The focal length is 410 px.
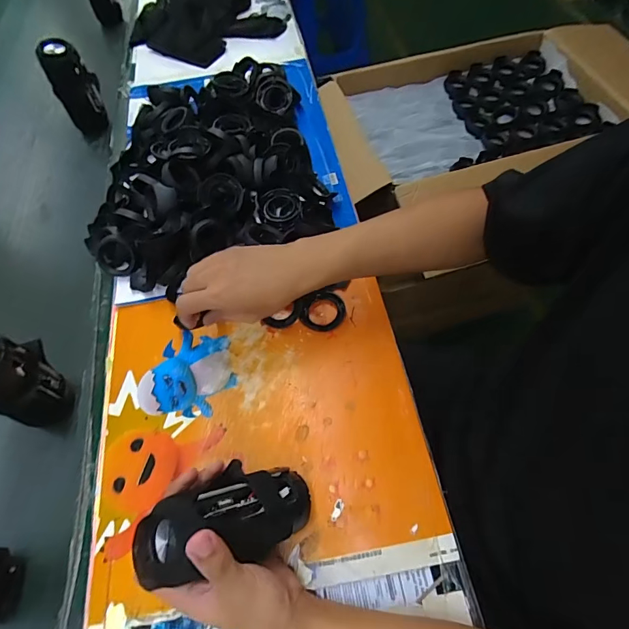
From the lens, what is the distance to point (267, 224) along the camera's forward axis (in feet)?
1.968

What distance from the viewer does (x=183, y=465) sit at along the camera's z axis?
1.535 ft

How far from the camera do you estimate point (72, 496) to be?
1.776 feet

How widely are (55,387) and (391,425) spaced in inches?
15.91

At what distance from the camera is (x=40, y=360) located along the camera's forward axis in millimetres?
477

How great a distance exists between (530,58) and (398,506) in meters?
1.069

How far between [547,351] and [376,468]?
0.740 ft

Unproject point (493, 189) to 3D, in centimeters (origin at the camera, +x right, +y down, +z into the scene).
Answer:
(19.4, -13.5, 43.3)

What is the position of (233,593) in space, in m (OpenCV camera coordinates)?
(-0.063, 0.220, 0.323)

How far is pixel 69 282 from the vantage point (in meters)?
0.834

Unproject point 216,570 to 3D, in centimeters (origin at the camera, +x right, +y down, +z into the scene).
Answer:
(-7.7, 20.2, 32.4)

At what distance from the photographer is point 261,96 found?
2.398 ft

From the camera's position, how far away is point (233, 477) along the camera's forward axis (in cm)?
37.3

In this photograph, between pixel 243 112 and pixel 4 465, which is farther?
pixel 243 112

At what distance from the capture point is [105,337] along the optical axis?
564mm

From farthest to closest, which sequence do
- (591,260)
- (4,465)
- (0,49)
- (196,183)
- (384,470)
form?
(0,49), (196,183), (4,465), (384,470), (591,260)

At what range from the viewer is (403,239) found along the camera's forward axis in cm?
45.0

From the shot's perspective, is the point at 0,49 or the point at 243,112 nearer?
the point at 243,112

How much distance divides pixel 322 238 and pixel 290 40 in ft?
2.220

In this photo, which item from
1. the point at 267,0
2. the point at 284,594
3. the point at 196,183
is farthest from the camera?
the point at 267,0

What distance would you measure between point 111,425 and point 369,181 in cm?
63.2

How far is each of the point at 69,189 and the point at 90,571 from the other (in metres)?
0.641

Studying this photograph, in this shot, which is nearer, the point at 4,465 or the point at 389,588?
the point at 389,588
